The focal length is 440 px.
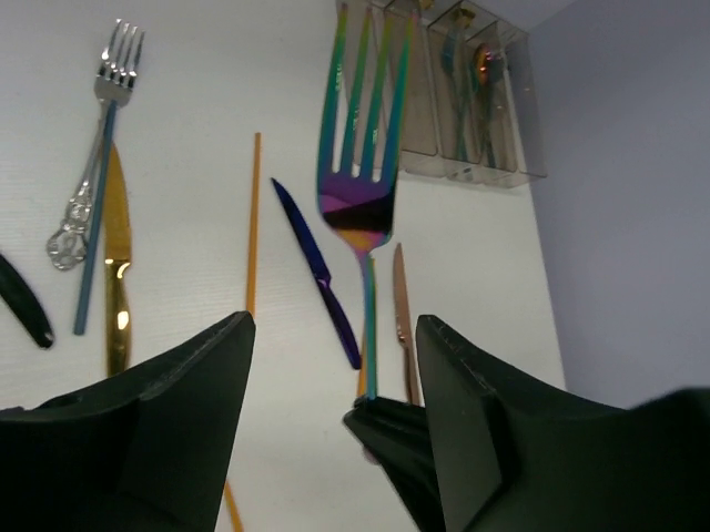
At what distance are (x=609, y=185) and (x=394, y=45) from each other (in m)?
0.392

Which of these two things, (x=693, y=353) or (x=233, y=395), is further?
(x=693, y=353)

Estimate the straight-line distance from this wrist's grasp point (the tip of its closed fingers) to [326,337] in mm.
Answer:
297

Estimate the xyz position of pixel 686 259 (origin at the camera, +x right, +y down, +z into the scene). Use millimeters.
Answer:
(467, -19, 596)

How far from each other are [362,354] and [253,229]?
0.173 m

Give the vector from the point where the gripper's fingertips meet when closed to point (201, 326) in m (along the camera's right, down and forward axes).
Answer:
(-0.122, 0.028, 0.220)

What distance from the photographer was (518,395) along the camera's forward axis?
7.7cm

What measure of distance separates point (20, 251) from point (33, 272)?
17 millimetres

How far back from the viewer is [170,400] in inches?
3.13

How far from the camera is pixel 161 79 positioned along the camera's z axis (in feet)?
1.238

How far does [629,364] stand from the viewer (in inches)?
26.09

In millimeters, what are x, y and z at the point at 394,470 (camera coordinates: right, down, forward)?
(20, 89, 195)

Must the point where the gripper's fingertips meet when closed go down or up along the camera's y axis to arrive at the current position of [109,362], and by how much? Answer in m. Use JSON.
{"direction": "down", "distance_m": 0.051}

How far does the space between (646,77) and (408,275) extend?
46.4 cm

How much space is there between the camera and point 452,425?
3.67 inches

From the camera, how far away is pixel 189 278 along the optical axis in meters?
0.368

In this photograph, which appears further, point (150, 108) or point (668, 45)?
point (668, 45)

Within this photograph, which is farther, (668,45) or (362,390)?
(668,45)

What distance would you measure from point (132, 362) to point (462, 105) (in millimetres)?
544

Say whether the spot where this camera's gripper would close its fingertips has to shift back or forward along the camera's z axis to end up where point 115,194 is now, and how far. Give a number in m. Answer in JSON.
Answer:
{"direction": "forward", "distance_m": 0.191}

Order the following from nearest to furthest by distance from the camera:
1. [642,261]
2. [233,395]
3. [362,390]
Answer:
1. [233,395]
2. [362,390]
3. [642,261]

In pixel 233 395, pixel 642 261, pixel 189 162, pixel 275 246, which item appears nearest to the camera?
pixel 233 395

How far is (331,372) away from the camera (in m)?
0.439

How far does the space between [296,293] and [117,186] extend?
0.181 metres

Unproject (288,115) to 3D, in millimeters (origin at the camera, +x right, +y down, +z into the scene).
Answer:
(-64, -164, 451)

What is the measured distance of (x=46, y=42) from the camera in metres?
0.328

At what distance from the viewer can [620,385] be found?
0.675 metres
